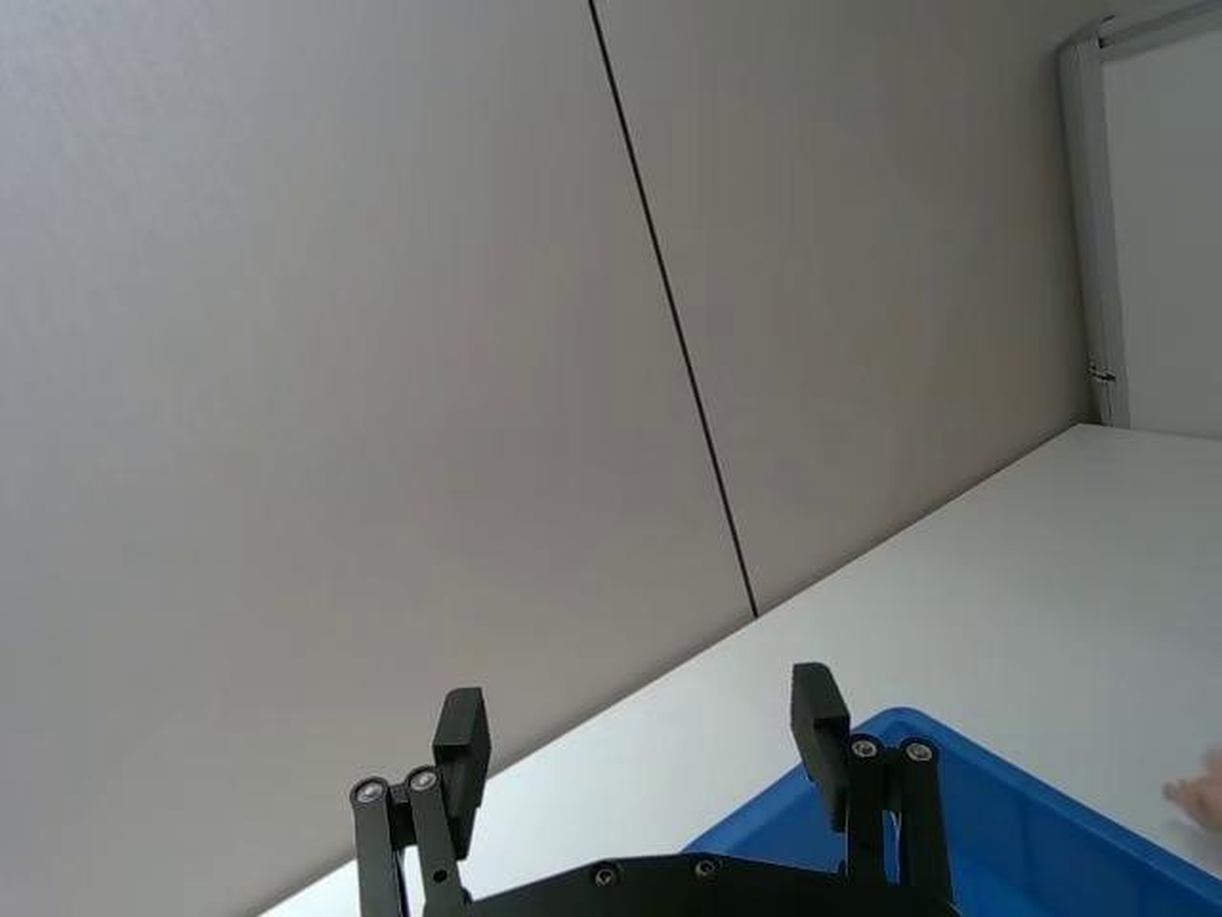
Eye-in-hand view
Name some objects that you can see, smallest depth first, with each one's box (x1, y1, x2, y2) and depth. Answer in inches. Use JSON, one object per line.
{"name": "blue plastic bin", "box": [687, 709, 1222, 917], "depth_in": 12.4}
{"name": "whiteboard with gray frame", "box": [1058, 0, 1222, 437], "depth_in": 23.7}

